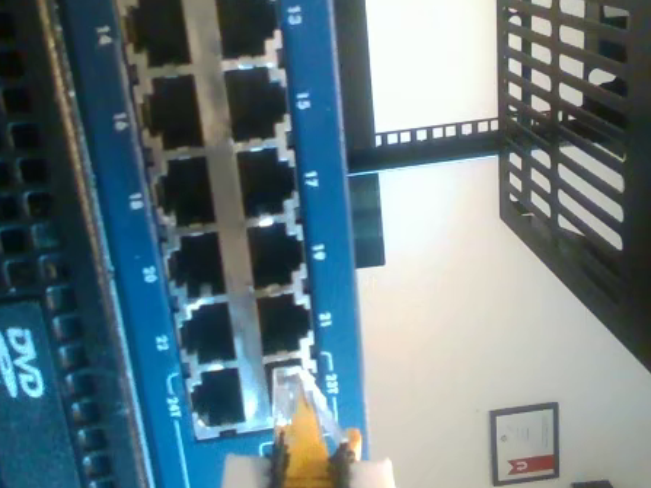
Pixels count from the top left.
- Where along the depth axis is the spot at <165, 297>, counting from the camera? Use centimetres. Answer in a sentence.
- From where the picture was taken, the spot at <165, 297> is about 16.2 cm away.
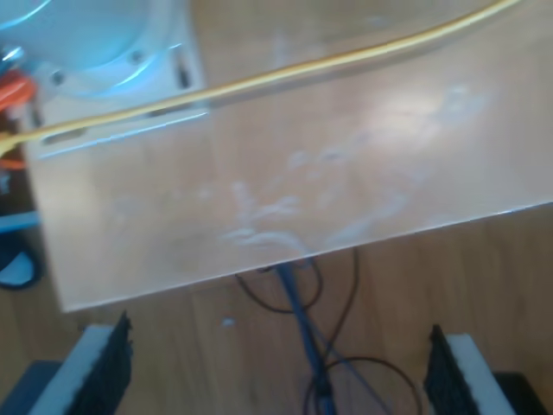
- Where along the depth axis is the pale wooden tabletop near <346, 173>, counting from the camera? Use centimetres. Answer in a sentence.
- From where the picture was taken, the pale wooden tabletop near <346, 173> is about 36.4 cm away.
